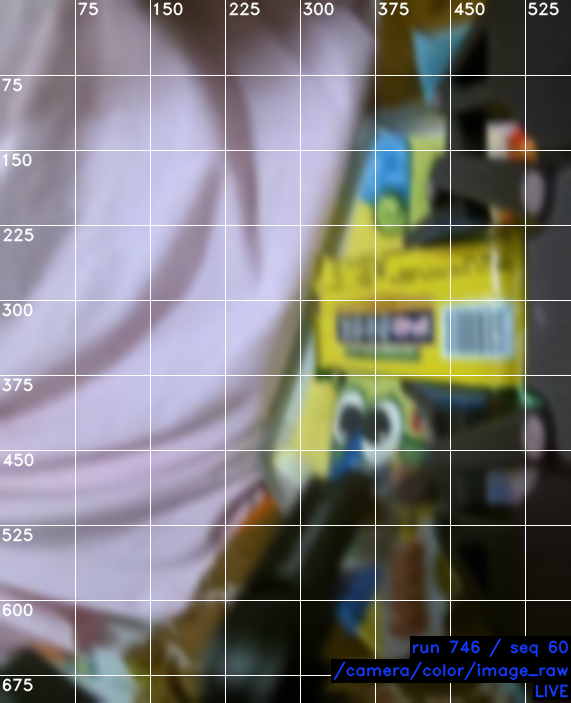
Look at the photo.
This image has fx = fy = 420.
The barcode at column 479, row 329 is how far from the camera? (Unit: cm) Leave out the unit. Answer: 10.6
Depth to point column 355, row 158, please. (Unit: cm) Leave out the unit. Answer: 33.2
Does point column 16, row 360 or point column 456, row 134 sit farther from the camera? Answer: point column 16, row 360
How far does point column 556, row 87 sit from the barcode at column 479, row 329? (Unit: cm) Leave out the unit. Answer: 7.4
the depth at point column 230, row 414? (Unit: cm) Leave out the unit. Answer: 38.3
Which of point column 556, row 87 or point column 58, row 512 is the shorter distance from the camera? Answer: point column 556, row 87
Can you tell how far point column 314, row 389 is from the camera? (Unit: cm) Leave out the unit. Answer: 39.6
